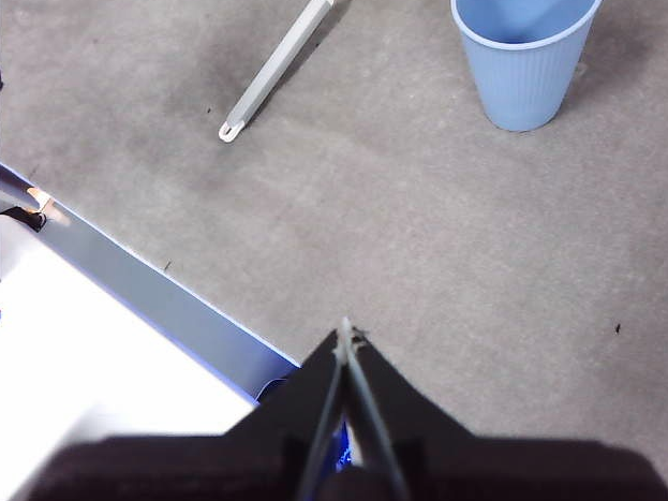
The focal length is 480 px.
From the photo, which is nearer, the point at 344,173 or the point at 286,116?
the point at 344,173

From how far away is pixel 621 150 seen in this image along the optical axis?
0.333 m

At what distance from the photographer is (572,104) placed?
35.5 cm

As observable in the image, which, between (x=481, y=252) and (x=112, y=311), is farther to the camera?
(x=112, y=311)

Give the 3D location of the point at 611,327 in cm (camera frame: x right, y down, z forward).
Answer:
(17.4, 4.9, 30.1)

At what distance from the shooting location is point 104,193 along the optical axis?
48.0 cm

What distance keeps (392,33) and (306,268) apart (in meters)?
0.225

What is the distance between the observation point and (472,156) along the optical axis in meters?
0.368

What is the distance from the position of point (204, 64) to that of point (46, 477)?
0.498 metres

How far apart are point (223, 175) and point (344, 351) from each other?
354mm

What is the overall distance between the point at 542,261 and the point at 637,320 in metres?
0.066

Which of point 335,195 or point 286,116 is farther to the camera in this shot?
point 286,116

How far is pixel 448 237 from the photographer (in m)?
0.354

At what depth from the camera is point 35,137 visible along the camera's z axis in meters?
0.541

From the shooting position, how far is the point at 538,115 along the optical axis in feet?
1.134

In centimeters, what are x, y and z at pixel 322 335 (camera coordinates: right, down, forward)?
(-0.9, 6.4, 36.3)

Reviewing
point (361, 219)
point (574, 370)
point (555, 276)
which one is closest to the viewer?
point (574, 370)

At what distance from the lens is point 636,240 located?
31.2 cm

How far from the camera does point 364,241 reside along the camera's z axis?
1.230 feet

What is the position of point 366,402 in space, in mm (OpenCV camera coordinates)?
(6, 30, 95)

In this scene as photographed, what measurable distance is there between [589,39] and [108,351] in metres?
0.461

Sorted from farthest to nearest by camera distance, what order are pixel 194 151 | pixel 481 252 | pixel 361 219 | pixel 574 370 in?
pixel 194 151
pixel 361 219
pixel 481 252
pixel 574 370

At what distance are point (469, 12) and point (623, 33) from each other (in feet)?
0.465
